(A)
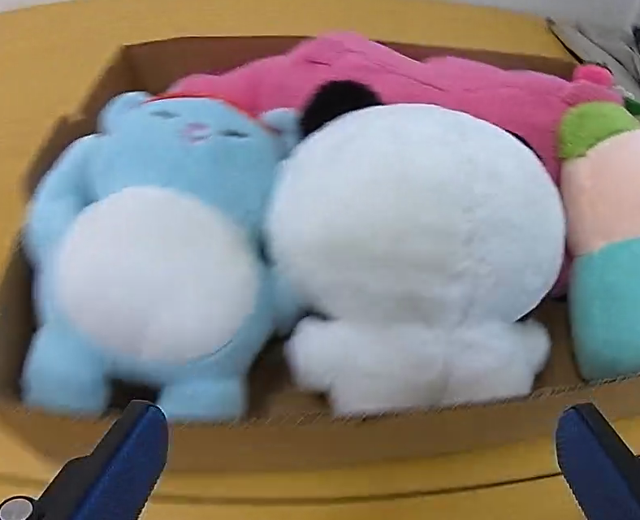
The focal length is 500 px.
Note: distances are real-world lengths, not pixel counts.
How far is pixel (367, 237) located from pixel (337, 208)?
approximately 1.9 centimetres
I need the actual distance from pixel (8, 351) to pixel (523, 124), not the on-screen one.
approximately 33.6 centimetres
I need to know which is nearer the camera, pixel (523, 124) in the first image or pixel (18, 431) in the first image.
pixel (18, 431) in the first image
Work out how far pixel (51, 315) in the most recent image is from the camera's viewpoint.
approximately 21.3 centimetres
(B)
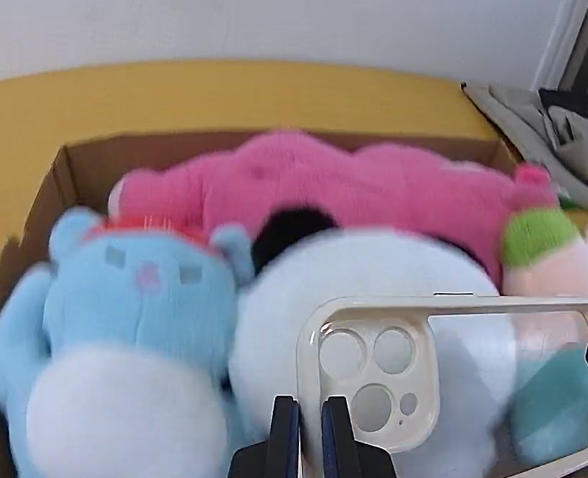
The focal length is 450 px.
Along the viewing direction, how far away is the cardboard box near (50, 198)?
approximately 31.7 centimetres
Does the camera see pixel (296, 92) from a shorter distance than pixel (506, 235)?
no
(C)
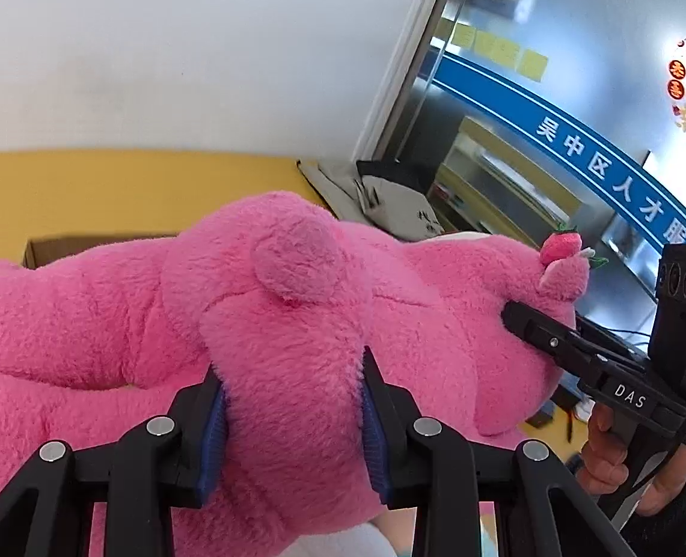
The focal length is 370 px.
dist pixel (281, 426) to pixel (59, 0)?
approximately 80.4 centimetres
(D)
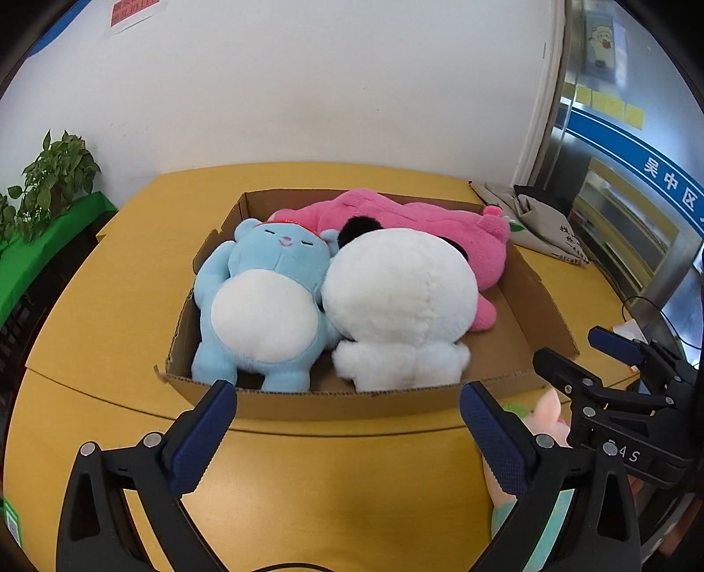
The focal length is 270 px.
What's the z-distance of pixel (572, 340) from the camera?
approximately 24.7 centimetres
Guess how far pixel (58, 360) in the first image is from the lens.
approximately 21.0 centimetres
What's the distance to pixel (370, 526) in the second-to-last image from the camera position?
approximately 26.4 centimetres
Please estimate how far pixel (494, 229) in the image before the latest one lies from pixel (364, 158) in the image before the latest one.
approximately 45.3 centimetres
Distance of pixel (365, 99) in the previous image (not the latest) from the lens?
approximately 95.3 centimetres
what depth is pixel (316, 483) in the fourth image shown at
approximately 21.1 centimetres
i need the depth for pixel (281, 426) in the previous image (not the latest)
approximately 9.1 centimetres
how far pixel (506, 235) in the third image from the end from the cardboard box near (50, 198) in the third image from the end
approximately 33.8 centimetres
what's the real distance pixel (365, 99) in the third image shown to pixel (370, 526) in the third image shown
approximately 99.0 centimetres
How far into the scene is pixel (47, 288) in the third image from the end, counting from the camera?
approximately 21.3 centimetres
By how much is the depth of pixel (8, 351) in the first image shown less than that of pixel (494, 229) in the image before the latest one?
68.8 centimetres
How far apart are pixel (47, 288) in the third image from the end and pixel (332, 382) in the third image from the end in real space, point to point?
approximately 16.9 centimetres
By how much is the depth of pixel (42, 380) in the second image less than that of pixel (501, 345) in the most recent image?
15.4 centimetres
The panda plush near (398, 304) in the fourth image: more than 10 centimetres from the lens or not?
yes
